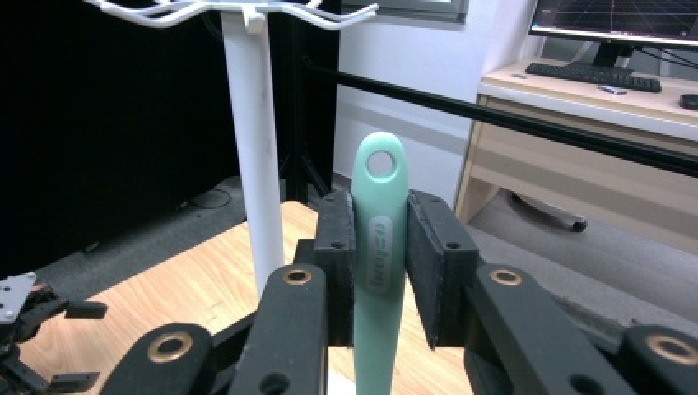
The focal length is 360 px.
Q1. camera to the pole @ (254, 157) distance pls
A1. The pole @ (254, 157) sits about 178 millimetres away.

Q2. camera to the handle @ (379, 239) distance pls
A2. The handle @ (379, 239) sits about 108 millimetres away.

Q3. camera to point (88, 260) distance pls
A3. Point (88, 260) sits about 1435 millimetres away.

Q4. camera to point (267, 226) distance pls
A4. Point (267, 226) sits about 199 millimetres away.

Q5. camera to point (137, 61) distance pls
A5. Point (137, 61) sits about 1240 millimetres away.

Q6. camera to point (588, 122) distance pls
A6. Point (588, 122) sits about 1141 millimetres away.

